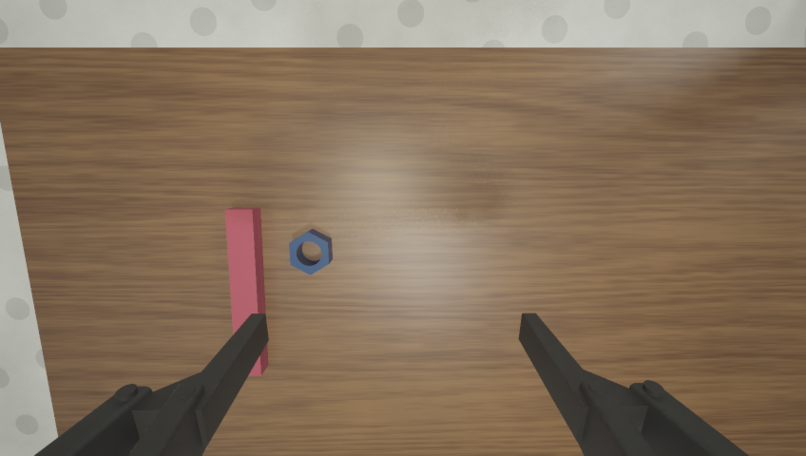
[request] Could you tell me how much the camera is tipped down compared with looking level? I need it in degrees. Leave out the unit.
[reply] 81
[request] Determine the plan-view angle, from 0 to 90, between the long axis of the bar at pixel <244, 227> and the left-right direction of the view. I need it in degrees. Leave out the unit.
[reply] 89
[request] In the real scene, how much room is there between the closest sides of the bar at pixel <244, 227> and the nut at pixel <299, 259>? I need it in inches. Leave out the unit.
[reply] 1
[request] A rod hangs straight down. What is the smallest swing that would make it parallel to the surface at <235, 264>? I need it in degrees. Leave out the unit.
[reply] 90
